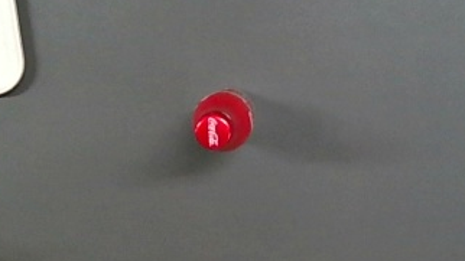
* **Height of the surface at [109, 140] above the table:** 0.00 m
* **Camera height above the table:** 0.59 m
